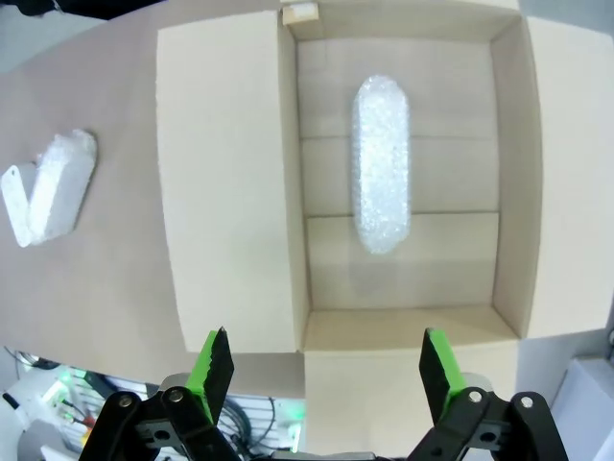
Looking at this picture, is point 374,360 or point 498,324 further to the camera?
point 498,324

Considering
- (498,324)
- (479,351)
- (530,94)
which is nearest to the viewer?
(530,94)

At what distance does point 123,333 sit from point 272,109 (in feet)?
1.450

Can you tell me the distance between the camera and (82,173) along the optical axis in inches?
16.52

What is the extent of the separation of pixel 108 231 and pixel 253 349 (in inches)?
11.83

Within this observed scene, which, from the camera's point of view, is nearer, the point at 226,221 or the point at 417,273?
the point at 226,221

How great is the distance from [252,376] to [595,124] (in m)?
0.556

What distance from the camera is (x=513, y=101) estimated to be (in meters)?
0.318

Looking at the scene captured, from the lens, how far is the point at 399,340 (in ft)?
1.181

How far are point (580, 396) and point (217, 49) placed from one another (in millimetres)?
1910

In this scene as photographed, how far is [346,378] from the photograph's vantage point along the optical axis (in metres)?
0.350

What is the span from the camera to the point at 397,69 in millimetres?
371

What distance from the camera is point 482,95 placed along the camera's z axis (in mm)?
364

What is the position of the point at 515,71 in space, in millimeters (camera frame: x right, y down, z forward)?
(226, -183, 299)

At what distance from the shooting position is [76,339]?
531mm

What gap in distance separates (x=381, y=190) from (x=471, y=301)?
215 millimetres

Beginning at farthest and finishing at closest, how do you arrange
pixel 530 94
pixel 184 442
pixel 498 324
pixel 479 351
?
pixel 498 324
pixel 479 351
pixel 530 94
pixel 184 442

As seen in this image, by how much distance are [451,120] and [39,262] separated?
703 mm

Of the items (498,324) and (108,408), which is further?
(498,324)

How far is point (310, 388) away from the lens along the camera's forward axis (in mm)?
355

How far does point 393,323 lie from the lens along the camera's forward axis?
39.9 centimetres

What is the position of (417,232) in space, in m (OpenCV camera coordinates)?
(0.135, -0.009, 0.412)

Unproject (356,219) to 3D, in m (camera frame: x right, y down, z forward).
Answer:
(0.049, -0.021, 0.351)
